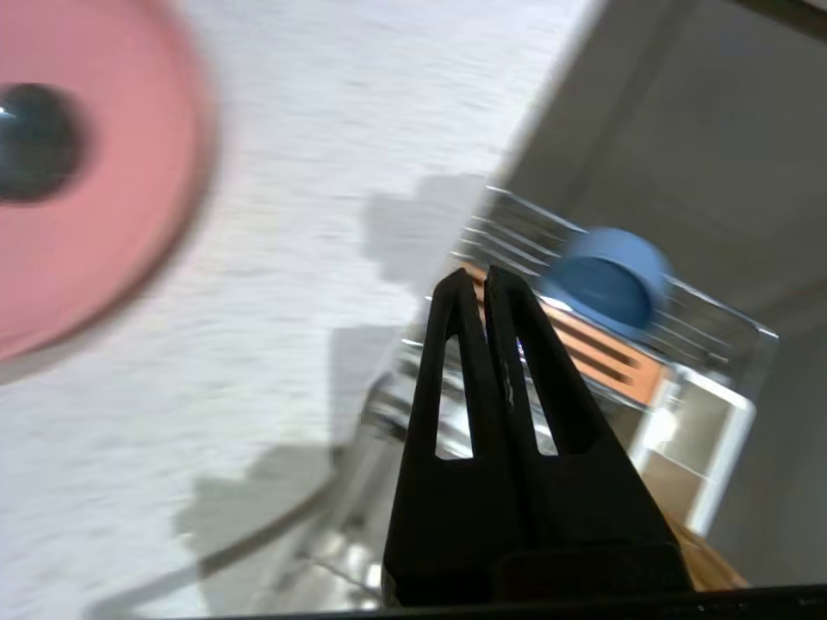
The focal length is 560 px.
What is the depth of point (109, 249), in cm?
23.9
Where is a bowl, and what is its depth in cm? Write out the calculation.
Pixel: (607, 284)
Edge pixels: (588, 318), (633, 233)
Span in the image = sqrt((633 - 588)^2 + (318 - 233)^2) = 96 px
Physical span ≈ 8.8 cm
Depth = focal length * physical span / span in the image = 560 * 8.8 / 96 = 51.3 cm
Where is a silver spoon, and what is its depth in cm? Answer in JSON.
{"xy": [22, 142], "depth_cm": 23.3}
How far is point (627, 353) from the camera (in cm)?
51.2
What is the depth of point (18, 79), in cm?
25.9
